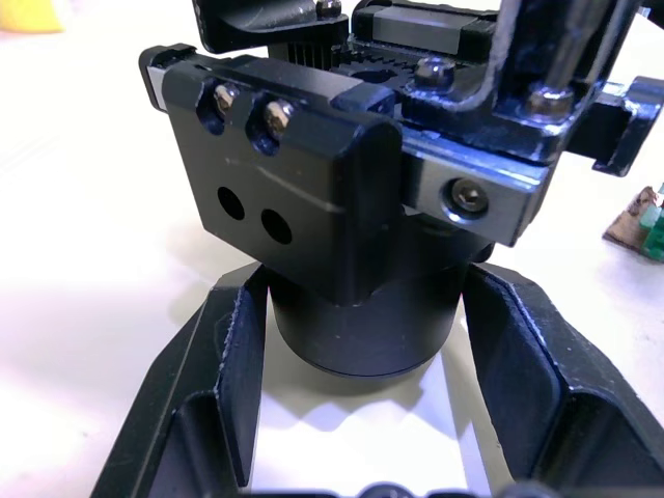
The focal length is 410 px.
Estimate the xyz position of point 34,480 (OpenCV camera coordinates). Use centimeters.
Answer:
(-6.2, 5.0, 8.6)

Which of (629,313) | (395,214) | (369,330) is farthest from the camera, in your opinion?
(629,313)

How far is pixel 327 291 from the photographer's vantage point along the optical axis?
0.06m

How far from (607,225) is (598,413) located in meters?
0.11

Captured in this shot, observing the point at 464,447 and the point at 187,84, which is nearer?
the point at 187,84

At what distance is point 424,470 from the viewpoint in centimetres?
8.6

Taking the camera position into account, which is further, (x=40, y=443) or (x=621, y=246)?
(x=621, y=246)

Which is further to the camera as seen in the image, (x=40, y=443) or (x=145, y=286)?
(x=145, y=286)

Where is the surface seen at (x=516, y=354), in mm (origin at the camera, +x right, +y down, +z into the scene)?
(32, 18, 69)

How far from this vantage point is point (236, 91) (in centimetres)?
6.1

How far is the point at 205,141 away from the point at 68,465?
0.08 metres

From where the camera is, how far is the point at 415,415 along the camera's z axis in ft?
0.31

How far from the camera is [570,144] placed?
65mm

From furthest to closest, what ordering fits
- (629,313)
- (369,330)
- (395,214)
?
1. (629,313)
2. (369,330)
3. (395,214)

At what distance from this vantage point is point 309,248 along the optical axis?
2.42 inches

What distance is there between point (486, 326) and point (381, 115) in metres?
0.05

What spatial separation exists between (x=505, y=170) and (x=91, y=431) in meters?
0.10

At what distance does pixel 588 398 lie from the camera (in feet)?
0.19

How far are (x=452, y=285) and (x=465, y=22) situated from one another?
0.156 feet

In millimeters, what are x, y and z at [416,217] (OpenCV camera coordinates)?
(13, -4, 60)

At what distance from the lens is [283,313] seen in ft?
0.29

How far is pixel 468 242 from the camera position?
0.07m
